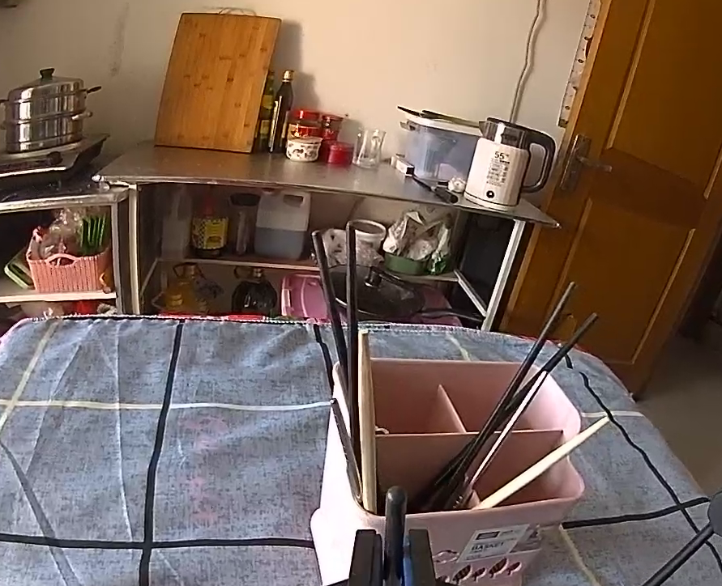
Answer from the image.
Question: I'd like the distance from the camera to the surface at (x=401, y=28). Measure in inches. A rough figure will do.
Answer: Somewhere near 57 in.

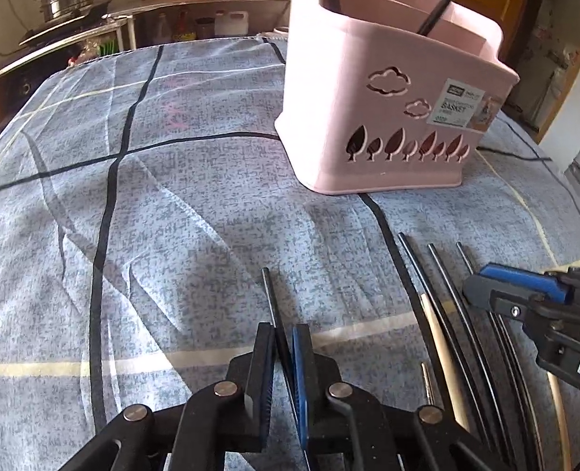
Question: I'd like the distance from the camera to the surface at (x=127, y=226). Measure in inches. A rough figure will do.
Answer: Somewhere near 6 in.

